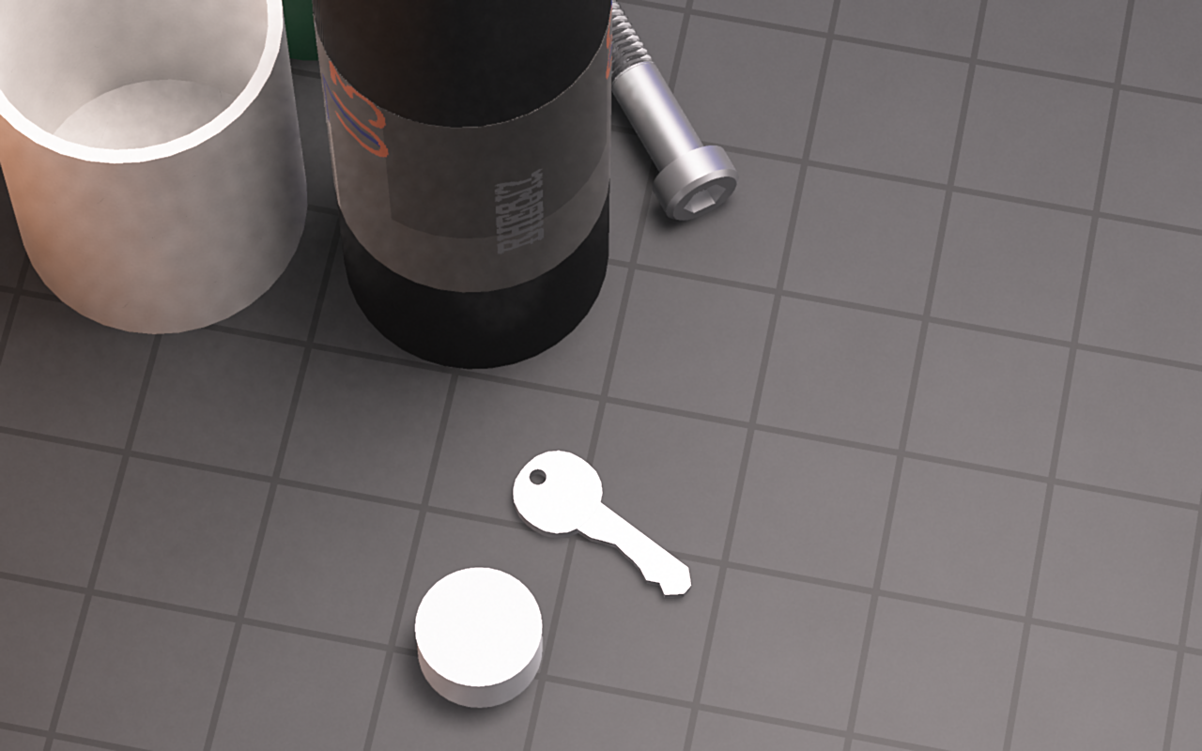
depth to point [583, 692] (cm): 87.9
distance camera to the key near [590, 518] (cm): 89.3
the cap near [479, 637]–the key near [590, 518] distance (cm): 4.1
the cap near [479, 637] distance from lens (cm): 87.0
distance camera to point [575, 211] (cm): 86.2
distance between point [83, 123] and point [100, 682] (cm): 13.4
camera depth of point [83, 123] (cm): 93.2
